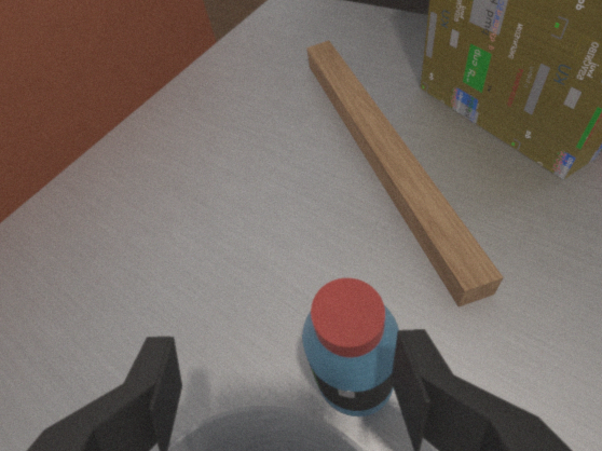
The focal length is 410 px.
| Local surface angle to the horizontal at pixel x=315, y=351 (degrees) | 63 |
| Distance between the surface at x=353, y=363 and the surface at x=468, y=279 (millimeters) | 107 |
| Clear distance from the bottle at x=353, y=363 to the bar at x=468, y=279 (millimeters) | 54 |
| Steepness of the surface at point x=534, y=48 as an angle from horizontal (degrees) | 90 |
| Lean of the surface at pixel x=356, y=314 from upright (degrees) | 90 |
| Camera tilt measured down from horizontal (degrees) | 55 |
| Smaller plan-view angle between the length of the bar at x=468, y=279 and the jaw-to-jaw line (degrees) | 75 |
